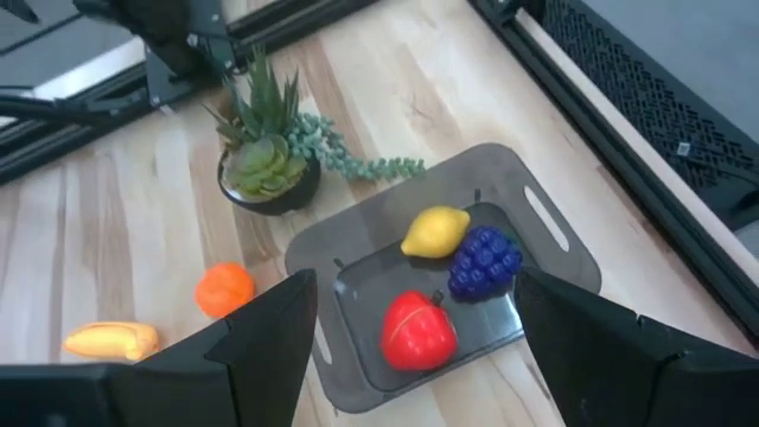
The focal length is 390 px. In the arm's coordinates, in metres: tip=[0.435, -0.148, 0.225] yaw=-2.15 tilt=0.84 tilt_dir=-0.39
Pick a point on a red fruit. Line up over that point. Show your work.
Red fruit: pixel (418, 331)
Spot straight below the gripper: (451, 358)
Gap right in the picture: about -0.022 m
Gap up in the picture: about 0.018 m
Picture right, in the arm's axes = (cos(yaw), sin(yaw)) = (cos(-2.15), sin(-2.15)) = (-0.547, -0.837)
Picture up, in the arm's axes = (-sin(yaw), cos(yaw)) = (0.837, -0.547)
Move = gap right * picture right + gap up * picture up = -0.022 * (-0.547, -0.837) + 0.018 * (0.837, -0.547) = (0.027, 0.009) m
Target = tip + move = (0.435, -0.148) + (0.027, 0.009) = (0.462, -0.139) m
Distance to move = sqrt(0.027^2 + 0.009^2) = 0.028 m
Lined up to begin with (within 0.02 m)? 0.028 >= 0.02, so no
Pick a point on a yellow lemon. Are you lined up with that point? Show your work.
Yellow lemon: pixel (439, 225)
Spot straight below the gripper: (451, 358)
Gap right in the picture: about -0.002 m
Gap up in the picture: about 0.104 m
Picture right, in the arm's axes = (cos(yaw), sin(yaw)) = (cos(-2.15), sin(-2.15)) = (-0.547, -0.837)
Picture up, in the arm's axes = (-sin(yaw), cos(yaw)) = (0.837, -0.547)
Move = gap right * picture right + gap up * picture up = -0.002 * (-0.547, -0.837) + 0.104 * (0.837, -0.547) = (0.088, -0.055) m
Target = tip + move = (0.435, -0.148) + (0.088, -0.055) = (0.523, -0.203) m
Distance to move = sqrt(0.088^2 + (-0.055)^2) = 0.104 m
Lined up (within 0.02 m)? 0.104 >= 0.02, so no
